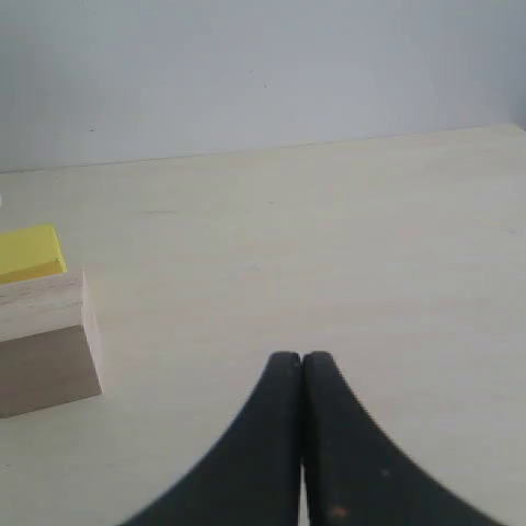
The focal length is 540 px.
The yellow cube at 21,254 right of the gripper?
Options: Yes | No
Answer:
No
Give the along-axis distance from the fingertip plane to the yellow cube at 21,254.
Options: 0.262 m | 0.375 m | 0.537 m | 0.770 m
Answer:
0.262 m
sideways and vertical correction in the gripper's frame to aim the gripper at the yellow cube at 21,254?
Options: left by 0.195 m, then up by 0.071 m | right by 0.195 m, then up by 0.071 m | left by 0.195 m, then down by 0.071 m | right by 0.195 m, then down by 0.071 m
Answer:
left by 0.195 m, then down by 0.071 m
